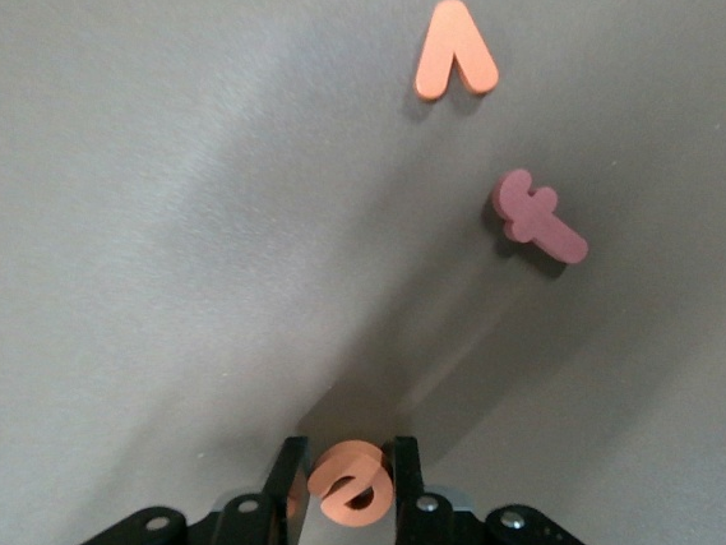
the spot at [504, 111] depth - 14.4 cm.
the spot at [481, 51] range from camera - 13.6 cm.
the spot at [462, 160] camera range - 14.6 cm.
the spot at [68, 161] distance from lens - 14.3 cm.
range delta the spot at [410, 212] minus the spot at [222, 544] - 4.9 cm.
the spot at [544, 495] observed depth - 16.5 cm.
